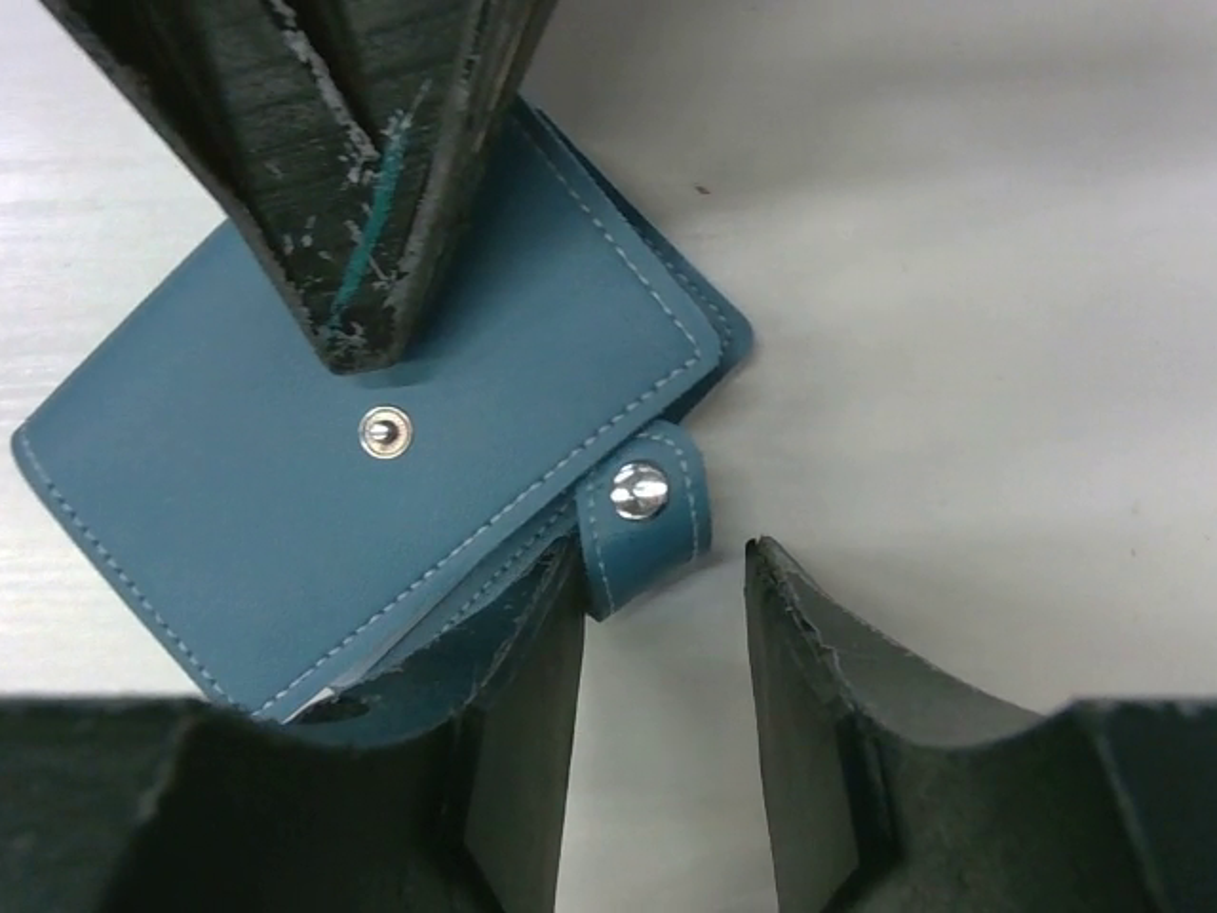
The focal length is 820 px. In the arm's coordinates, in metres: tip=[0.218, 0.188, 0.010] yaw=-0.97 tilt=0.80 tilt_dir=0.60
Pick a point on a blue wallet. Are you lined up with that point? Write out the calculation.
Blue wallet: at (310, 508)
Where the gripper would land if lowered vertically: (664, 551)
Gap right in the image ≈ -0.057 m
Gap up in the image ≈ 0.010 m
Image right, in the arm's axes = (cos(yaw), sin(yaw)) = (cos(-0.97), sin(-0.97)) = (0.565, -0.825)
Image up, in the arm's axes = (-sin(yaw), cos(yaw)) = (0.825, 0.565)
Move = gap right · image right + gap up · image up = -0.057 · (0.565, -0.825) + 0.010 · (0.825, 0.565) = (-0.024, 0.053) m
Target = tip + move = (0.218, 0.188) + (-0.024, 0.053) = (0.194, 0.241) m
Length of the move = √((-0.024)² + 0.053²) = 0.058 m
Lined up (within 0.02 m)? 0.058 ≥ 0.02, so no
